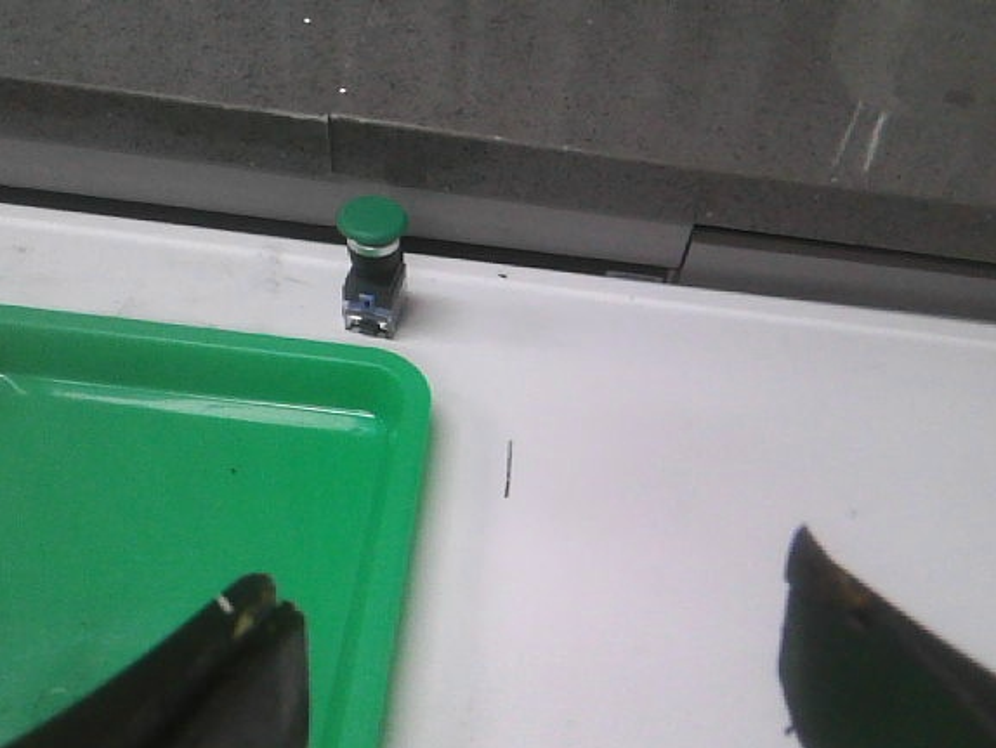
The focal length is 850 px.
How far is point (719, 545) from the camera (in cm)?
44.5
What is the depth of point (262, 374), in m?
0.457
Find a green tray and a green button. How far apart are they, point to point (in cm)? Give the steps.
Green tray: at (157, 460), depth ≈ 43.4 cm
Green button: at (373, 221), depth ≈ 46.6 cm
Gap across the image ≈ 16.5 cm
Depth gap = 46.6 - 43.4 = 3.2 cm
Straight-line distance = sqrt(gap across the image^2 + depth gap^2) = sqrt(16.5^2 + 3.2^2) = 16.8 cm
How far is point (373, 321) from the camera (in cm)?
50.3
